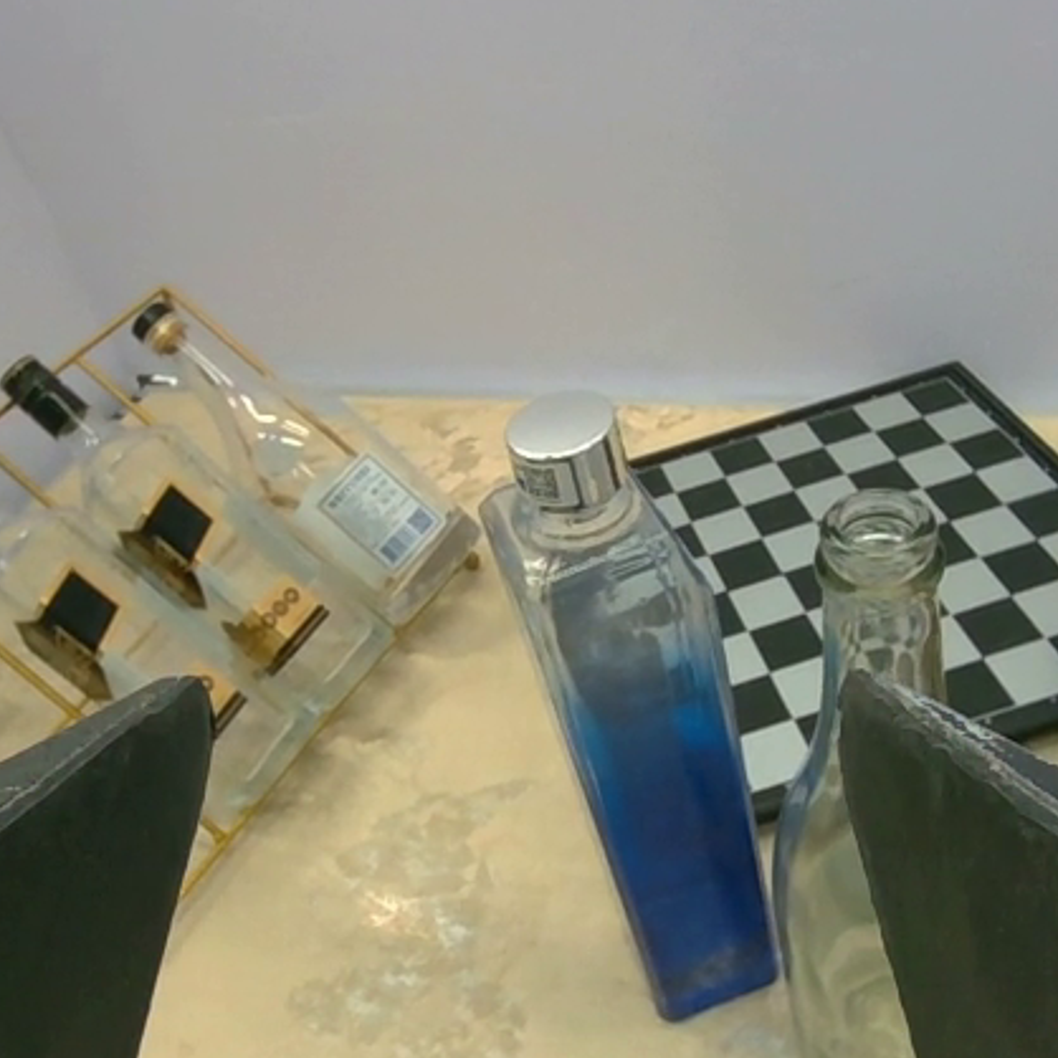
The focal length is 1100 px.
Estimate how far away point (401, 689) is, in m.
0.70
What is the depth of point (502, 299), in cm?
90.2
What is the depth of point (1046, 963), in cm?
8.7
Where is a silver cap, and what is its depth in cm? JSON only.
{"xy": [568, 454], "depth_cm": 31.5}
